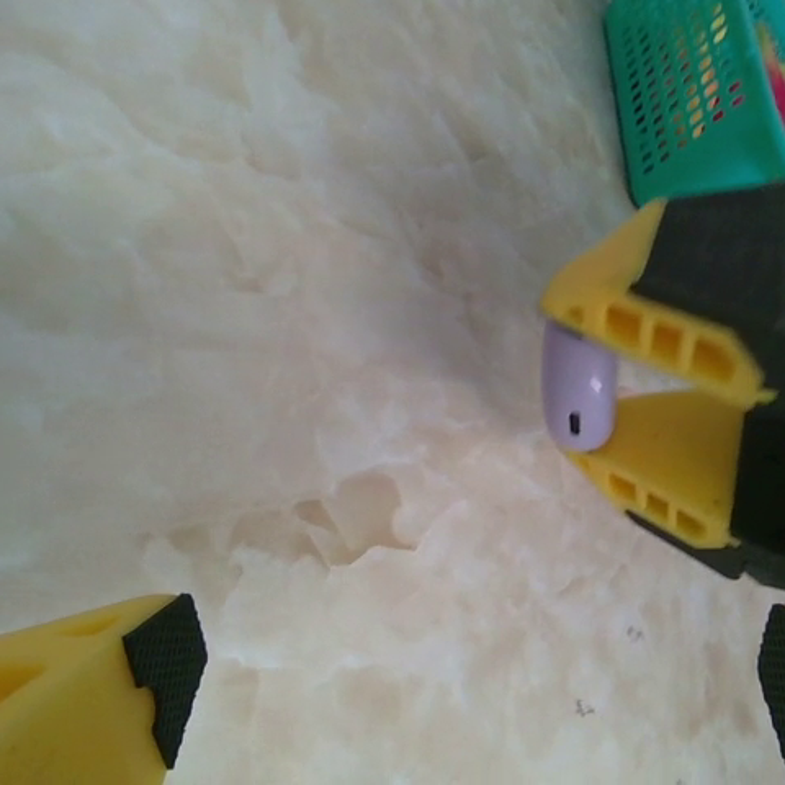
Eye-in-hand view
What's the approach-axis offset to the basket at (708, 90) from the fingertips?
about 36.8 cm

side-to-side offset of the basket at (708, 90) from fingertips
right: 14.0 cm

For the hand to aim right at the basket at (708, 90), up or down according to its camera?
up

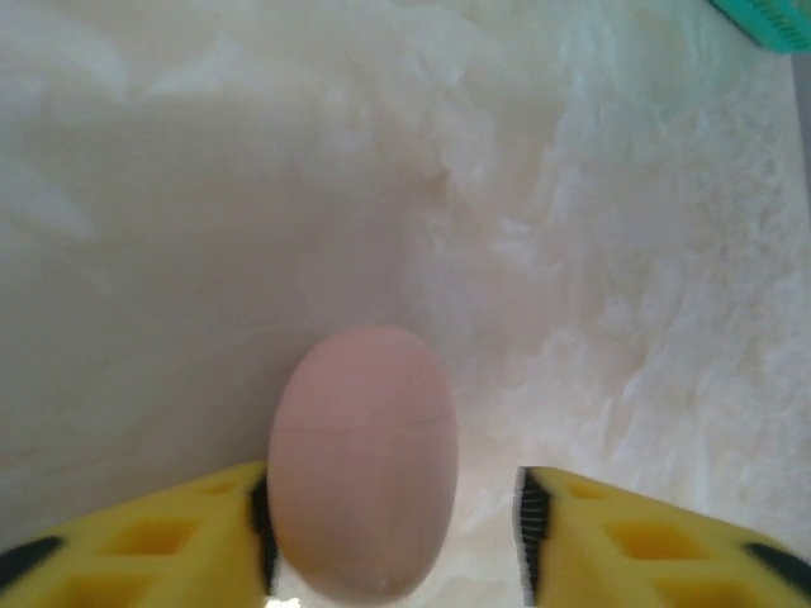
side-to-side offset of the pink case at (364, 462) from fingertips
left: 0.6 cm

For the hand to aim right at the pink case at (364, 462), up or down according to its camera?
up

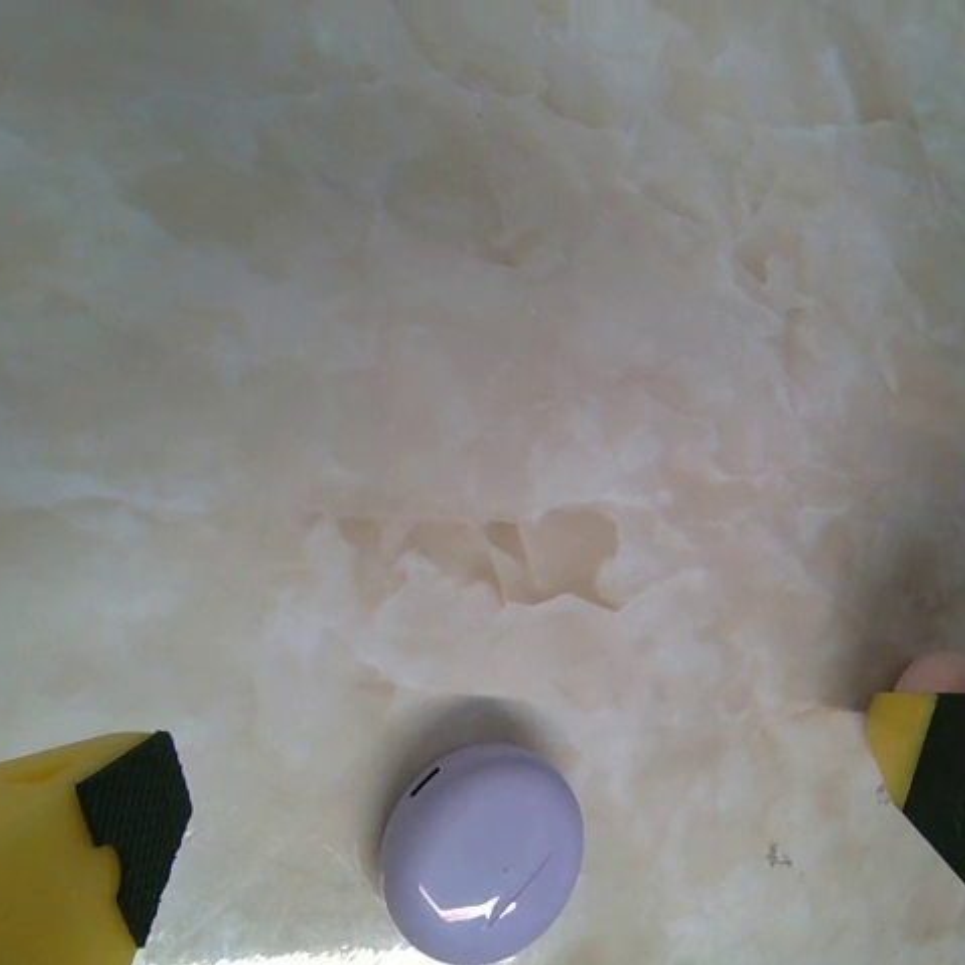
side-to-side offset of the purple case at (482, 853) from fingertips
left: 2.0 cm

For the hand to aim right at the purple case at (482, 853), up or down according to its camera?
down

